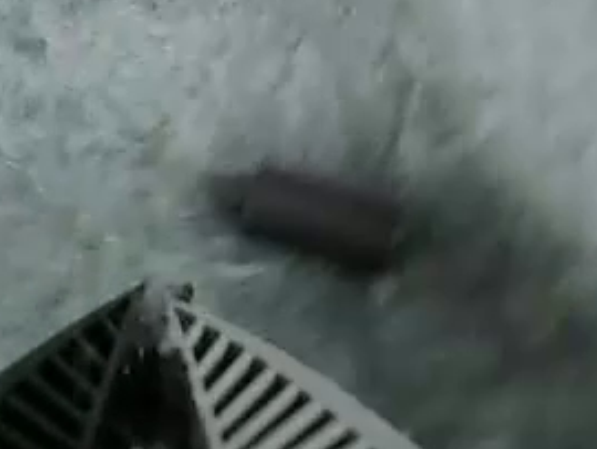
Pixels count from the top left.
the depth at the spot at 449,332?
Roughly 224mm.

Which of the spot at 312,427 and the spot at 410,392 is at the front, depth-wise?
The spot at 312,427.

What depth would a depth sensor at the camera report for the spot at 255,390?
Roughly 110mm.

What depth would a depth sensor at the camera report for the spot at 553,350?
Roughly 226mm.

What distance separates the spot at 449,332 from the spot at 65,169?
Roughly 96mm.

